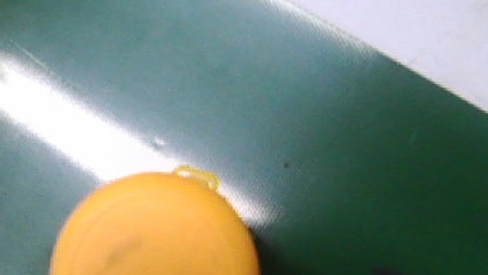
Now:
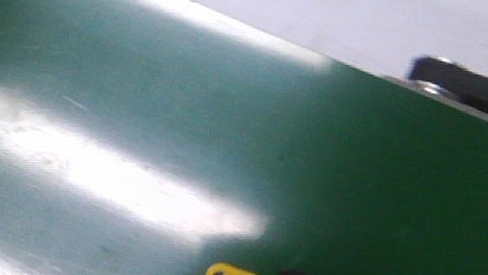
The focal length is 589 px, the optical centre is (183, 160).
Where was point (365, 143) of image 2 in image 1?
out of view
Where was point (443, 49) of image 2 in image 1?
out of view
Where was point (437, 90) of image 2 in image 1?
out of view
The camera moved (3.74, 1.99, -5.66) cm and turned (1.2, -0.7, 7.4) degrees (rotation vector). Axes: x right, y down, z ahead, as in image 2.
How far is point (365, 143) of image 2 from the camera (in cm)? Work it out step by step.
Match in image 1: out of view, so can't triangulate
Depth by eye ≈ 22.5 cm
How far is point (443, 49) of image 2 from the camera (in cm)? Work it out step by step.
Match in image 1: out of view, so can't triangulate
Depth by eye ≈ 29.8 cm
